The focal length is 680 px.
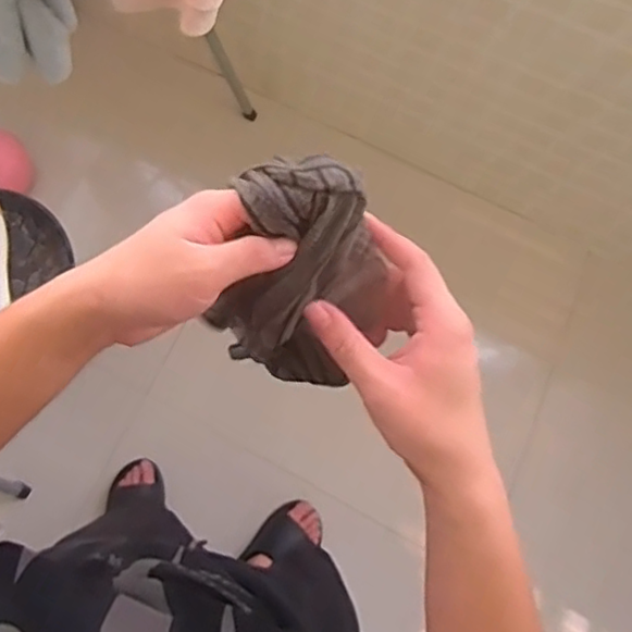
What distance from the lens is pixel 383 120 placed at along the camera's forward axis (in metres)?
1.599

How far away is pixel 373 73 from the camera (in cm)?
142.7

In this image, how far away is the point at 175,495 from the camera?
1.555 metres

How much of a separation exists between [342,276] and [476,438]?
0.374 feet

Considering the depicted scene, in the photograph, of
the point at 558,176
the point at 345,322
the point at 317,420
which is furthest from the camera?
the point at 317,420

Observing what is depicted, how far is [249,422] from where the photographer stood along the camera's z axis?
5.248 ft

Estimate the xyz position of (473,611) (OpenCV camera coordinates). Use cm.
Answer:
(8.0, 15.1, 42.1)

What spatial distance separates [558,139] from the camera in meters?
1.337

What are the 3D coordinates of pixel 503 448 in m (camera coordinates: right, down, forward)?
(0.426, 0.285, 1.776)

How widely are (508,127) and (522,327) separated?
520 millimetres

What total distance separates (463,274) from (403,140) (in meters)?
0.373

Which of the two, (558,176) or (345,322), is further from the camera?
(558,176)

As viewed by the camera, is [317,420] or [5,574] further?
[317,420]

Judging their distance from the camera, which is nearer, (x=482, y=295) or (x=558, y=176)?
(x=558, y=176)

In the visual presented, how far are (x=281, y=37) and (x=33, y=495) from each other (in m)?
1.097

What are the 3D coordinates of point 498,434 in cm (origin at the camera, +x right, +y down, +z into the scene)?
(42.0, 25.5, 178.3)

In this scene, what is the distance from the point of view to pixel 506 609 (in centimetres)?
41.2

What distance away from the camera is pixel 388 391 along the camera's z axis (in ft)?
1.334

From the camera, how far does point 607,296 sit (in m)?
1.644

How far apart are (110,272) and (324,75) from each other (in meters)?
1.256

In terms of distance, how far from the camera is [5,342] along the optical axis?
0.367m

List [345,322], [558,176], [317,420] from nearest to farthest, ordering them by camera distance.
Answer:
[345,322] < [558,176] < [317,420]

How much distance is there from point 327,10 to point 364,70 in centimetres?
18.8
